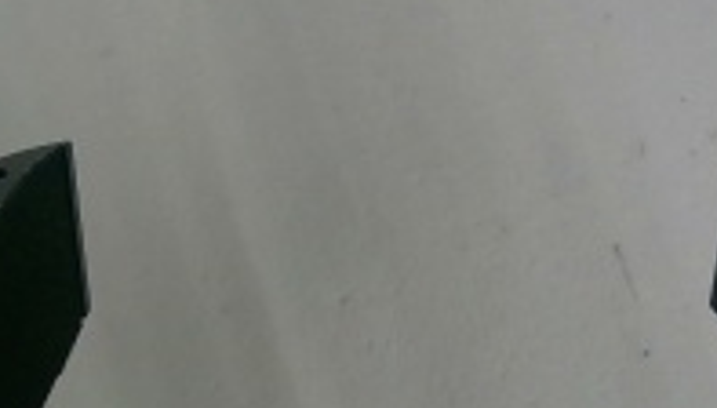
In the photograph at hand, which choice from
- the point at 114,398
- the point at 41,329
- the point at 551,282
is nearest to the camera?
the point at 41,329

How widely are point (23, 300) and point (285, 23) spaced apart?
122mm

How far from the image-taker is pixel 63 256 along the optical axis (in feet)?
0.330

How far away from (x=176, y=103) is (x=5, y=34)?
0.043m

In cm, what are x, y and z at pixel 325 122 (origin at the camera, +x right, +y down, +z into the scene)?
(-0.8, -2.0, 19.2)

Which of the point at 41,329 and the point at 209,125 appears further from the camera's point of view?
the point at 209,125

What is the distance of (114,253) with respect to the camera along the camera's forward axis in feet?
0.586

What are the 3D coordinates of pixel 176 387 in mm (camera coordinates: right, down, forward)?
(-41, 41, 179)

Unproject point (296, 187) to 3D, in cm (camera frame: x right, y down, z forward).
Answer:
(-1.5, -0.4, 18.9)

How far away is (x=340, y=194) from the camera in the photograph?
7.54 inches

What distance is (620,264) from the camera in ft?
0.676

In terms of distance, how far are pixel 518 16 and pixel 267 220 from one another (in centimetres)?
8.5

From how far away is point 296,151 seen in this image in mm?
190

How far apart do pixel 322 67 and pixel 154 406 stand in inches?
3.46

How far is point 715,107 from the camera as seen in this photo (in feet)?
0.713

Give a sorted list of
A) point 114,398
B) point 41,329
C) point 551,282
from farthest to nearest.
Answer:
point 551,282
point 114,398
point 41,329

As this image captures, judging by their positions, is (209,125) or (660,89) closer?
(209,125)

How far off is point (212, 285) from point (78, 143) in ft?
0.148

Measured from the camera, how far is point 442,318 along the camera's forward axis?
194 mm

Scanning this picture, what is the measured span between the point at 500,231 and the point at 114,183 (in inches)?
3.69

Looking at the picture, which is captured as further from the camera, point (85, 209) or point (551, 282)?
point (551, 282)

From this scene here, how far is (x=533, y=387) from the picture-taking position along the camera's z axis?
0.197m

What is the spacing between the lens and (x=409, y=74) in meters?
0.199
